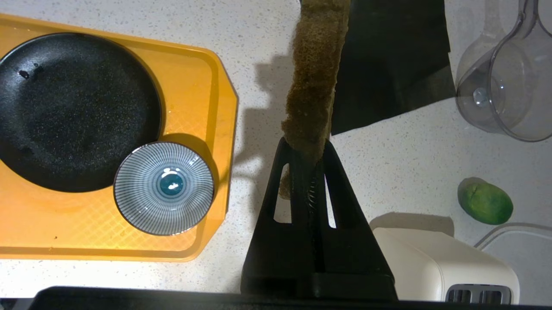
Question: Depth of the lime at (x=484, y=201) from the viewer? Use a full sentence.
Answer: Looking through the camera, the lime at (x=484, y=201) is about 43.9 cm away.

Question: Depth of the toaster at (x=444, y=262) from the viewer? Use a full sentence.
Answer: Looking through the camera, the toaster at (x=444, y=262) is about 30.9 cm away.

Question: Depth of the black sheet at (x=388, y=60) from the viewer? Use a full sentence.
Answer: Looking through the camera, the black sheet at (x=388, y=60) is about 45.4 cm away.

